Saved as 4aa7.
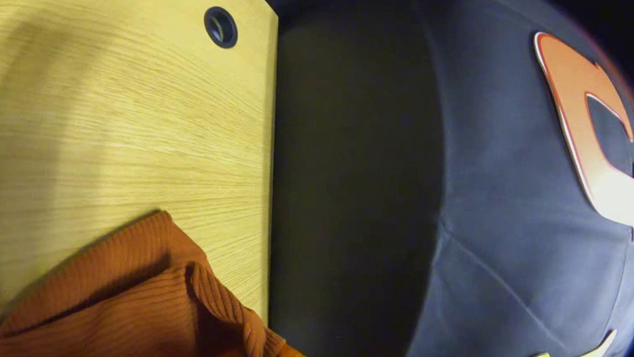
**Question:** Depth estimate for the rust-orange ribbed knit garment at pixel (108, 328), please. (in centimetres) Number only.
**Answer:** 7

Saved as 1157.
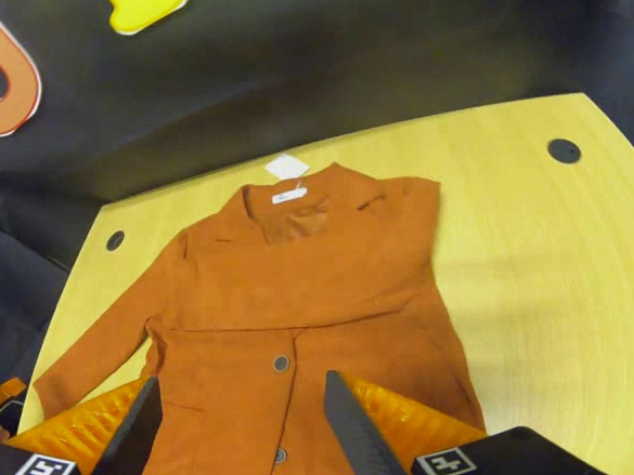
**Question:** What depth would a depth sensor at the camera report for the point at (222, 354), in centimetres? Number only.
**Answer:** 40

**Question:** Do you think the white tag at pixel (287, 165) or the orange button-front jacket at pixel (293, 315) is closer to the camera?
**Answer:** orange button-front jacket

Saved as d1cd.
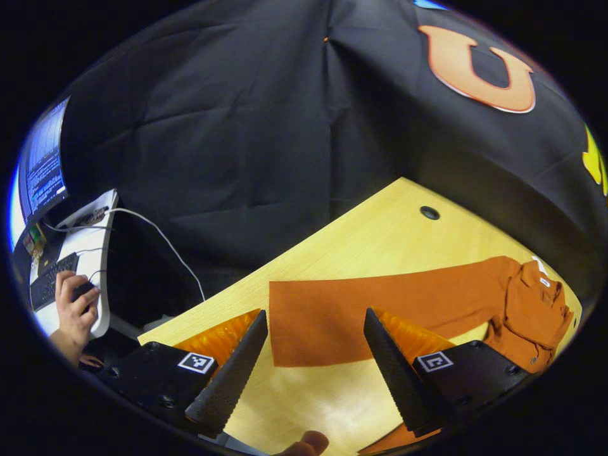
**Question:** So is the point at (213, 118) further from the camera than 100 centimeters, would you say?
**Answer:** No.

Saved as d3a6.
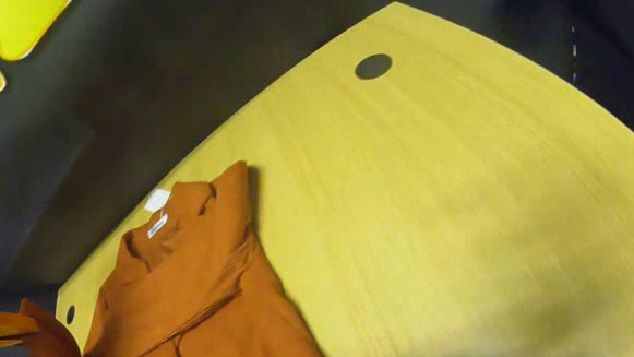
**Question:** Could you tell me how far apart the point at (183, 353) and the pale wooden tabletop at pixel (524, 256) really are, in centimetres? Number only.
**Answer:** 38

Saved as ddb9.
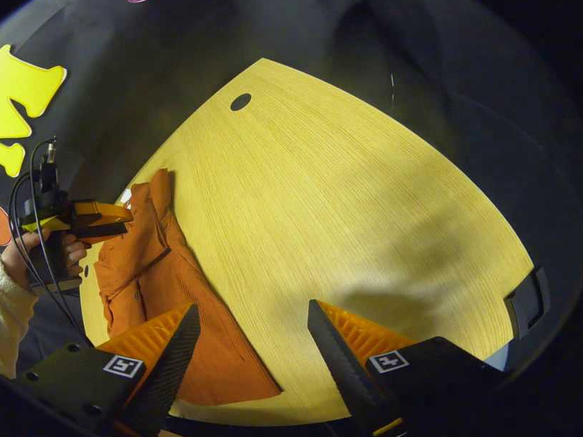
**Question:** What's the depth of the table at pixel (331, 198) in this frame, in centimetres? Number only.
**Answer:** 26

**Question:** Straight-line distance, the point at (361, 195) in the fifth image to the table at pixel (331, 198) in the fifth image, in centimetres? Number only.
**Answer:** 4

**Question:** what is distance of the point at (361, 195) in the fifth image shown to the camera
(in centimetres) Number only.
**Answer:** 25

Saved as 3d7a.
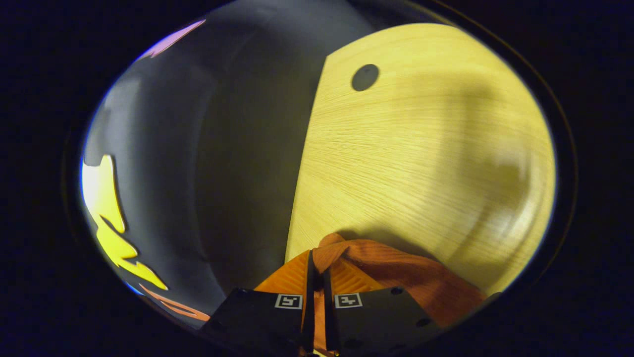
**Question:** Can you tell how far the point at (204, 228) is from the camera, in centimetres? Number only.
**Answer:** 21

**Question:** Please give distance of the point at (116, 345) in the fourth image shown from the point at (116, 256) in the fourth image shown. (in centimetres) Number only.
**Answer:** 20

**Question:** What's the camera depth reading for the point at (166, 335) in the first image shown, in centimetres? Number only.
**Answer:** 9

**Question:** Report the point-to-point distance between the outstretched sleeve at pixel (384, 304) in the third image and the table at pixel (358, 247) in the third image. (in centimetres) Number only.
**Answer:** 12

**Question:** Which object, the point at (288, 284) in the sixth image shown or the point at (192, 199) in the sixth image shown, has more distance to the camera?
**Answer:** point at (192, 199) in the sixth image shown

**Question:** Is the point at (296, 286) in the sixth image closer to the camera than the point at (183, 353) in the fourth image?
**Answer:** Yes.

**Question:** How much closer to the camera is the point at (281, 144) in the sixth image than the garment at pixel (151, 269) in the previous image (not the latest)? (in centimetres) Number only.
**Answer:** 10

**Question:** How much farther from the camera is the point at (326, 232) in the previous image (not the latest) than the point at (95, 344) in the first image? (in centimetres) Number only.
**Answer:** 19

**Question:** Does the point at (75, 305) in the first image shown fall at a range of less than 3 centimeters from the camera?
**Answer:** No.

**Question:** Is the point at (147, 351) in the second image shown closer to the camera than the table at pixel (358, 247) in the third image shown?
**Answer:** No.

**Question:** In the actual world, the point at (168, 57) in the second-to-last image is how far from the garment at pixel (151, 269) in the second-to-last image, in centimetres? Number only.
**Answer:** 53

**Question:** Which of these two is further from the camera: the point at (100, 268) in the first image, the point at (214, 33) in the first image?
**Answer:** point at (214, 33) in the first image

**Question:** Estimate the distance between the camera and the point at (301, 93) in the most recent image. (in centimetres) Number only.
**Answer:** 26

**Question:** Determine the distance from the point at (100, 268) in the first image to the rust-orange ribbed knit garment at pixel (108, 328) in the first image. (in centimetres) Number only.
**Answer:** 3

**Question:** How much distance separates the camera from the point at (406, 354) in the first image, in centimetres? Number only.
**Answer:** 22

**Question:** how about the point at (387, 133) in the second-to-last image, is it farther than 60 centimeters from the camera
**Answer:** No.

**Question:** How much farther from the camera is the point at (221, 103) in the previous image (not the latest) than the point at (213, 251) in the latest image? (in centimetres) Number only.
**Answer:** 25

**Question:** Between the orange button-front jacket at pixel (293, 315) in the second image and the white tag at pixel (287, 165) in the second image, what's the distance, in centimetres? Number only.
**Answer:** 32

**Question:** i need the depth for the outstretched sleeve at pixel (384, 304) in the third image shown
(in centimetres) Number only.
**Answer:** 24

